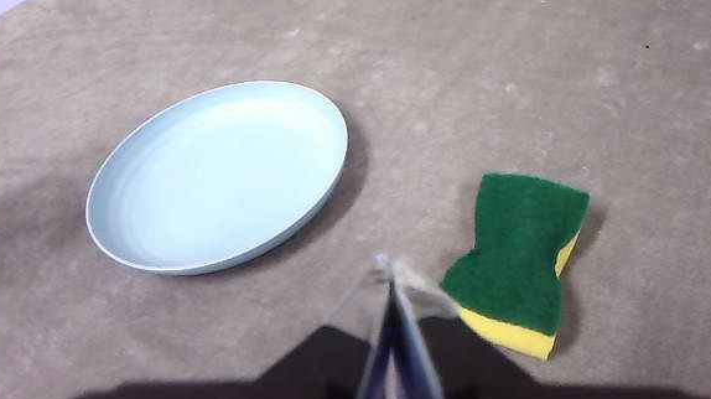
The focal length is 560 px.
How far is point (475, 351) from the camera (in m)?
0.088
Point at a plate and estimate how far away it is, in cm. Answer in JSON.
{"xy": [232, 167], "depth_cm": 45.4}
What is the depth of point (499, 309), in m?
0.296
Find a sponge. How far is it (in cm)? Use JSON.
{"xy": [504, 286], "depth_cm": 30.4}
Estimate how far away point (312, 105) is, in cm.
46.9
